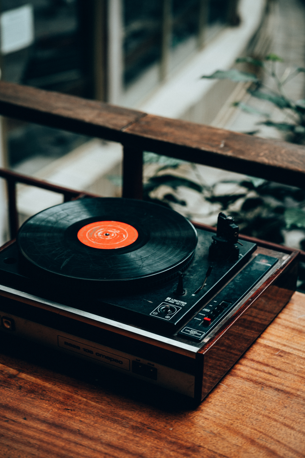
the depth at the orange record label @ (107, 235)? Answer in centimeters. roughly 135.7 cm
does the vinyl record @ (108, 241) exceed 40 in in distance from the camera yep
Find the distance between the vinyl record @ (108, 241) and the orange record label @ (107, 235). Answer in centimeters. roughly 2.1 cm
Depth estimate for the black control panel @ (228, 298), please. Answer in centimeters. roughly 127.9 cm
